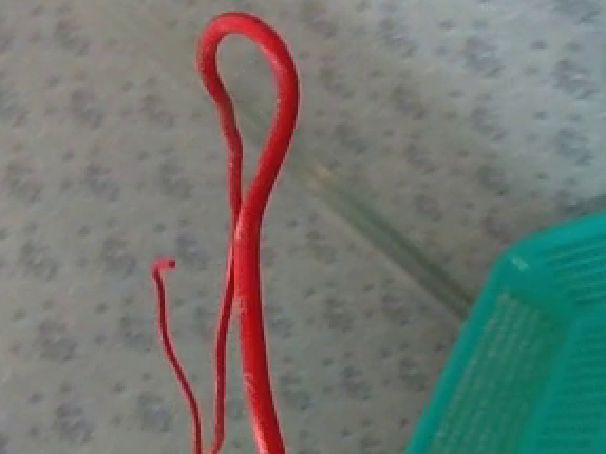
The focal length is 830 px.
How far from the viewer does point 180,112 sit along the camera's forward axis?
984 mm

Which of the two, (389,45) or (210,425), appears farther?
(210,425)

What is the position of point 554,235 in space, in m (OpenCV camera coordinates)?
(0.255, 0.008, 0.847)

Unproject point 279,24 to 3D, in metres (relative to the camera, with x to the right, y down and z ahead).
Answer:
(-0.025, -0.216, 0.878)

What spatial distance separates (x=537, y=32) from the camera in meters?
0.728

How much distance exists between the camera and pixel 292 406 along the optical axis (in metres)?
0.963

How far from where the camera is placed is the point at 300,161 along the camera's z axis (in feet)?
3.373

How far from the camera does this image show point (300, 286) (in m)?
1.007

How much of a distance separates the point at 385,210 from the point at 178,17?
347 millimetres

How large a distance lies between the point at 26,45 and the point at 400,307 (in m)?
0.555

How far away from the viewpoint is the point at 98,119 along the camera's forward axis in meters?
0.931

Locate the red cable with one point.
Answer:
[245,146]

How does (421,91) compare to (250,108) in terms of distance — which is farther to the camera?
(250,108)

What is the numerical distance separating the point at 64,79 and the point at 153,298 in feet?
0.877

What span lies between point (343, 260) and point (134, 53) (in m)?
0.360

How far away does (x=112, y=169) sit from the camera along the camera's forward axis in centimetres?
92.7

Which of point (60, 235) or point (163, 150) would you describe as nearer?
point (60, 235)

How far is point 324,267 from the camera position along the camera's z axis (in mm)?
1030
